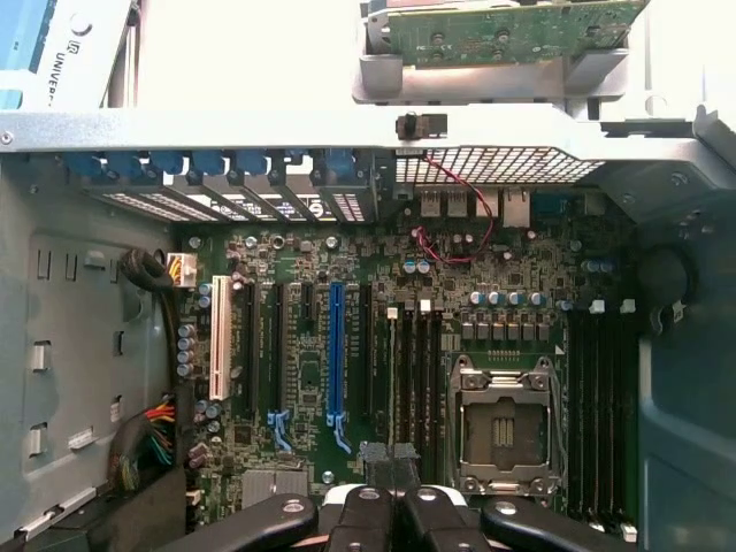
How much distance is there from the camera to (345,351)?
0.319 m

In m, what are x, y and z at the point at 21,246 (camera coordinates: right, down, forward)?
(-0.152, -0.015, 0.196)

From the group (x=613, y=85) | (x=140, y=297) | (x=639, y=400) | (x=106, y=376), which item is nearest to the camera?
(x=106, y=376)

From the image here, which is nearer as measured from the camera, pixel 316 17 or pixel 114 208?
pixel 114 208

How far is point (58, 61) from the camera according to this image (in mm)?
323

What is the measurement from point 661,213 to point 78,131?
10.99 inches

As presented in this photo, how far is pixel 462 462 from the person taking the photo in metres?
0.307

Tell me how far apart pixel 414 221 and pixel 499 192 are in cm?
6.1

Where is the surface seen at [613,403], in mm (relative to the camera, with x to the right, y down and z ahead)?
(168, 83, 307)

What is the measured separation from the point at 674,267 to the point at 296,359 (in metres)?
0.249

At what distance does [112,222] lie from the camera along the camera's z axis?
10.21 inches

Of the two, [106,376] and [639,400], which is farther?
[639,400]

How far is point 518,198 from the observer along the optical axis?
0.288m

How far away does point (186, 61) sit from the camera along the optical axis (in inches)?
13.81

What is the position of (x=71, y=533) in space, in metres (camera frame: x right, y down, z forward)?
(-0.135, 0.115, 0.205)

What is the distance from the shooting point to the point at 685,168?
0.628 feet

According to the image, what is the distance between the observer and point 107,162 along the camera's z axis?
21.2 cm

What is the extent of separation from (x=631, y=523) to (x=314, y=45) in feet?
1.333

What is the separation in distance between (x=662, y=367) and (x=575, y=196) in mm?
124

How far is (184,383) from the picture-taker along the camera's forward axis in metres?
0.321

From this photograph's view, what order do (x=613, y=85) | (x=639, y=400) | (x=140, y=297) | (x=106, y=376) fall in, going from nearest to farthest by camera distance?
1. (x=106, y=376)
2. (x=140, y=297)
3. (x=639, y=400)
4. (x=613, y=85)

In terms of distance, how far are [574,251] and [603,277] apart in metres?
0.027

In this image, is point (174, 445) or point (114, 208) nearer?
point (114, 208)
